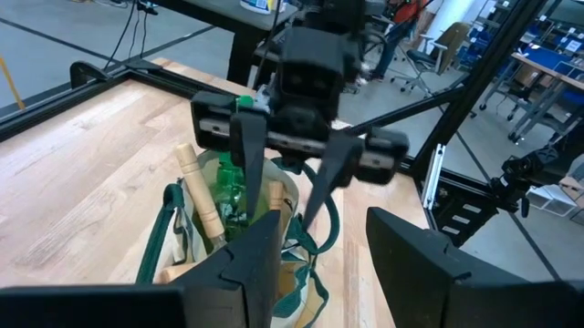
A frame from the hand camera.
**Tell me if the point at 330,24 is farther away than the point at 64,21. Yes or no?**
No

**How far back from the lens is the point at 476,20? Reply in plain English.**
The point at 476,20 sits about 452 centimetres away.

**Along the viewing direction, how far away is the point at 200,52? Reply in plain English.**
About 329 centimetres from the camera.

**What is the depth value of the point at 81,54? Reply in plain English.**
Its depth is about 254 centimetres.

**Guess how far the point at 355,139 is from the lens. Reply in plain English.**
Roughly 23 centimetres.

